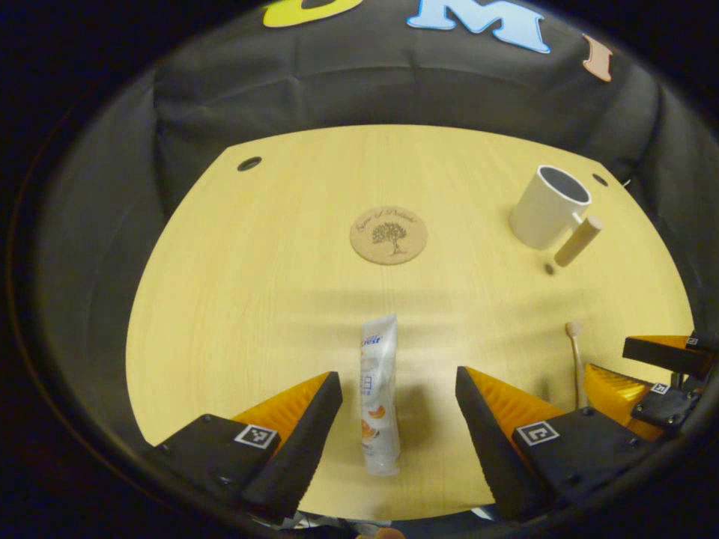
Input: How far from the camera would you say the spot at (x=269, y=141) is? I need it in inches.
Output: 19.4
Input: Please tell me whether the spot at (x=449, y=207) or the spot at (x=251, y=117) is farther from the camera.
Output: spot at (x=251, y=117)
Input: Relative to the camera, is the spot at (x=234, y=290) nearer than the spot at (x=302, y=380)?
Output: no
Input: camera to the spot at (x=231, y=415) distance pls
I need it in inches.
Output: 7.0
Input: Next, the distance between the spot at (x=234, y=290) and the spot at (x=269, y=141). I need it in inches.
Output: 18.1
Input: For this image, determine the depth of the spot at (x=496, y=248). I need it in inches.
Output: 10.4
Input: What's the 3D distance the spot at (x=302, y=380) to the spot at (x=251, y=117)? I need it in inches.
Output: 33.0
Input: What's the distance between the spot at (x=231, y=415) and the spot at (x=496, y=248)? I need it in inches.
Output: 15.0
